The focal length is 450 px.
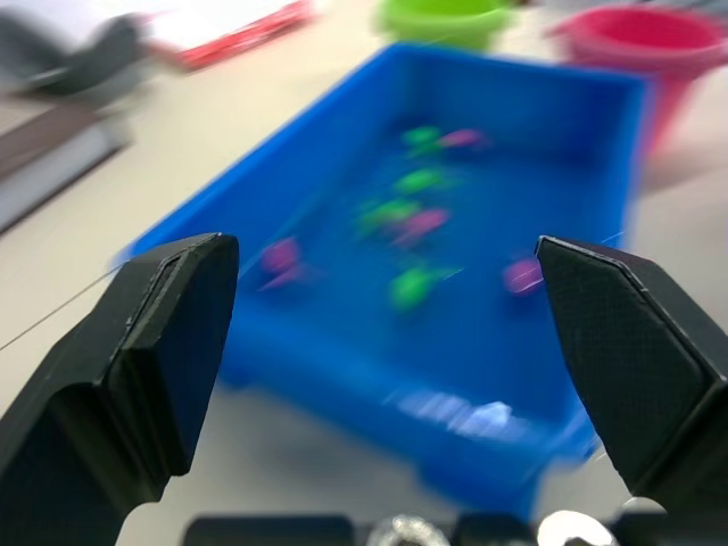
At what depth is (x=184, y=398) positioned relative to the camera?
67mm

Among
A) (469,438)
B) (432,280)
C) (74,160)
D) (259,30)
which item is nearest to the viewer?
(469,438)

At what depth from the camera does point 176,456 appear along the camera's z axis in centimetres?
6.7

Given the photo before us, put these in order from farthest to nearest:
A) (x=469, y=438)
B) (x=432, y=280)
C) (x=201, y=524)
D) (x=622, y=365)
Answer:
(x=432, y=280) > (x=469, y=438) > (x=622, y=365) > (x=201, y=524)

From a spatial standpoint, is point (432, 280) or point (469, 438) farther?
point (432, 280)

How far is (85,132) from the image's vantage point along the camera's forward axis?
41.7 centimetres

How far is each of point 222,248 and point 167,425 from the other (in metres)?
0.035

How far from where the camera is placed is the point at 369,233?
0.306 meters

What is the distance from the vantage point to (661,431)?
0.202 ft

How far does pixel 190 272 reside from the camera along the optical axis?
0.230 feet

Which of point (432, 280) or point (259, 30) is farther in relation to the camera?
point (259, 30)

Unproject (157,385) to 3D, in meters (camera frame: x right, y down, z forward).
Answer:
(-0.028, 0.016, 0.060)

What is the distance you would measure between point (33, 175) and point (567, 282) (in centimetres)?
44.5

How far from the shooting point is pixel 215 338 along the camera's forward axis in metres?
0.081

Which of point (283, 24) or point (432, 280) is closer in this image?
point (432, 280)

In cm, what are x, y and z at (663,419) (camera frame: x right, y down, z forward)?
(4.2, 2.1, 6.1)

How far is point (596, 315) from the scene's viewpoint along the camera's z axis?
0.250ft

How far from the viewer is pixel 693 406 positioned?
2.24 inches

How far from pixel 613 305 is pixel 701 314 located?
1.2cm

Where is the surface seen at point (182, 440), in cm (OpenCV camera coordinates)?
(-2.7, 2.6, 6.7)

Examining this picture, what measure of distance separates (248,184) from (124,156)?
0.916ft

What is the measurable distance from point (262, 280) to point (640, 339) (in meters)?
0.226

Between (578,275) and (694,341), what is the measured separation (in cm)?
2.6
